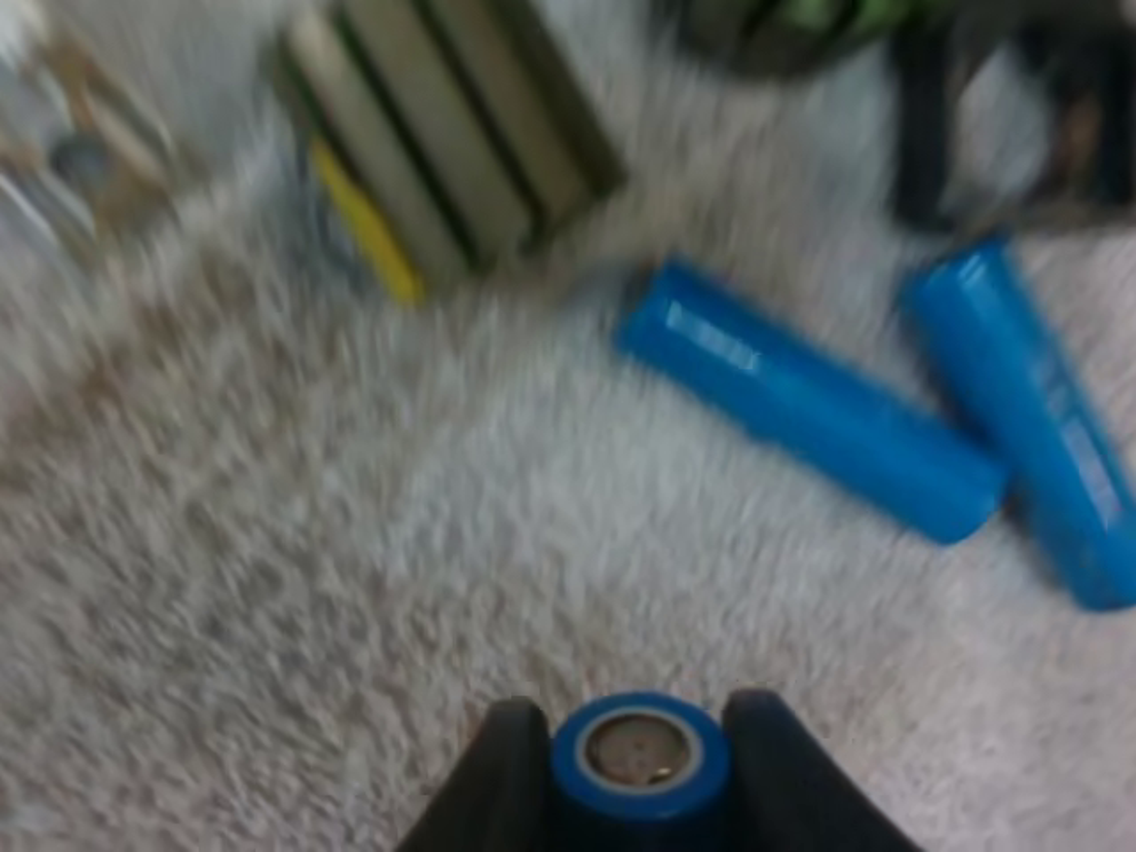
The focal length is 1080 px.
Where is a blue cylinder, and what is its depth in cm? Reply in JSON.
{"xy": [728, 354], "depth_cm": 16.5}
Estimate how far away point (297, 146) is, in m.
0.17
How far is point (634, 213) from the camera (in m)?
0.18
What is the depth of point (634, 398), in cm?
18.1
